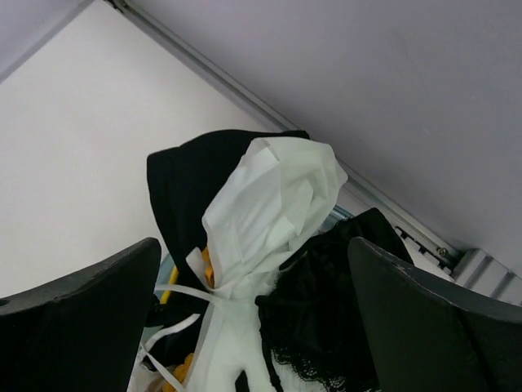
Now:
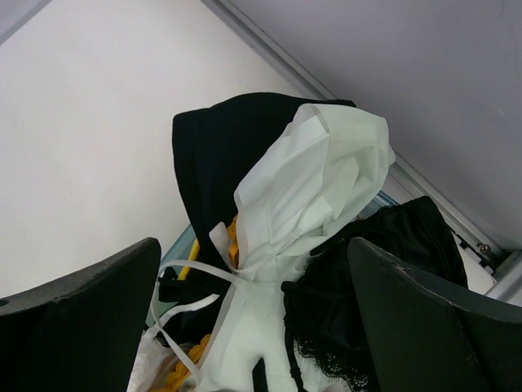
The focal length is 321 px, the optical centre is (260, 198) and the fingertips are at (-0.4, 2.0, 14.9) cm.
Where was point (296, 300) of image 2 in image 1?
[269, 311]
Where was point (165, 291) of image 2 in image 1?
[150, 317]
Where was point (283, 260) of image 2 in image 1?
[255, 277]
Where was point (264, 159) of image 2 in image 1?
[225, 188]
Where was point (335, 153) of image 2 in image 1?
[288, 178]
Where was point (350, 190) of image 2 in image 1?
[307, 208]
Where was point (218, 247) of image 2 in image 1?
[194, 270]
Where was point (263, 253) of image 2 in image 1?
[236, 272]
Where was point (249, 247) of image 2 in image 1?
[223, 267]
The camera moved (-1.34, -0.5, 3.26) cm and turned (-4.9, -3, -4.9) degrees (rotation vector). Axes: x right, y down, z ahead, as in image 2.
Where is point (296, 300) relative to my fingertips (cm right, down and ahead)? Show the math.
Same point in image 1: (269, 311)
Lens distortion: small
Without the rotation = (269, 311) rotated by (4.9, 3, 4.9) degrees = (277, 282)
Parallax in x = 277 - 296 = -19 px
Pixels from centre = 277 - 260 = 17 px
Depth = (focal length · move right - pixels from centre · move ahead) / parallax = (321 · (-1.34) - 17 · 3.26) / (-19) = (-430.14 - 55.42) / (-19) = -485.56 / (-19) = 25.6 cm
Right of the camera = (x - centre x) · depth / focal length = (296 - 260) · 25.6 / 321 = 2.9 cm
Down from the camera = (y - centre y) · depth / focal length = (300 - 198) · 25.6 / 321 = 8.1 cm
From the fingertips = (right, down, depth) - fingertips = (2.9, 8.1, 25.6) - (-0.4, 2.0, 14.9) = (3.3, 6.1, 10.7) cm
Between the fingers? no
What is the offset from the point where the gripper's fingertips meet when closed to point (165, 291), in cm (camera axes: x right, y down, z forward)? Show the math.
Same point in image 1: (150, 317)
Lens distortion: small
Without the rotation = (150, 317) rotated by (4.9, 3, 4.9) degrees = (163, 276)
Parallax in y = 276 - 291 = -15 px
Pixels from centre = 276 - 198 = 78 px
Depth = (focal length · move down - pixels from centre · move ahead) / parallax = (321 · (-0.5) - 78 · 3.26) / (-15) = (-160.5 - 254.28) / (-15) = -414.78 / (-15) = 27.7 cm
Right of the camera = (x - centre x) · depth / focal length = (165 - 260) · 27.7 / 321 = -8.2 cm
Down from the camera = (y - centre y) · depth / focal length = (291 - 198) · 27.7 / 321 = 8.0 cm
From the fingertips = (right, down, depth) - fingertips = (-8.2, 8.0, 27.7) - (-0.4, 2.0, 14.9) = (-7.8, 6.0, 12.8) cm
Between the fingers? no
